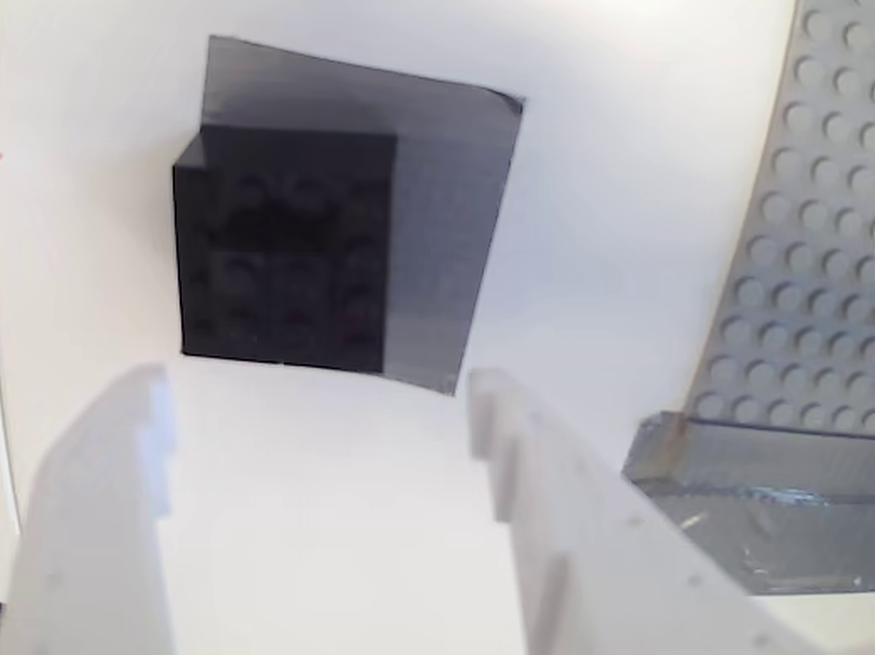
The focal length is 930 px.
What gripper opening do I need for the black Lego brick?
about 0.031 m
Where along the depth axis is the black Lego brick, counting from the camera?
about 0.132 m
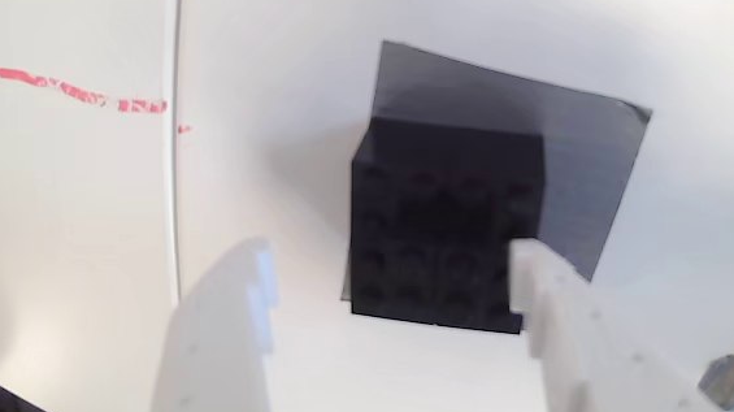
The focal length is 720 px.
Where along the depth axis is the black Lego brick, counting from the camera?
about 0.118 m
